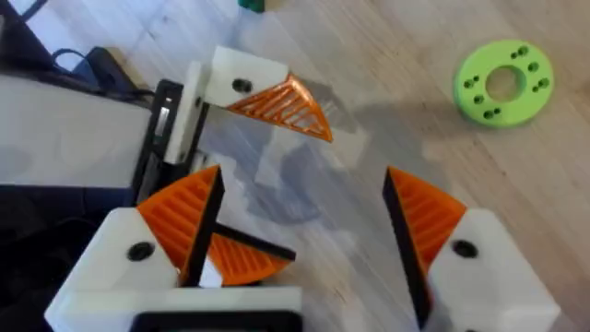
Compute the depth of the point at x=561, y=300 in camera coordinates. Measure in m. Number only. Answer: 0.376
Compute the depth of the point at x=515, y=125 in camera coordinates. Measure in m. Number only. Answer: 0.360
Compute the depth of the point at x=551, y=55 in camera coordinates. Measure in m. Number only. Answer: 0.345
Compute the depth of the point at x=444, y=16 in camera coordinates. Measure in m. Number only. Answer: 0.359
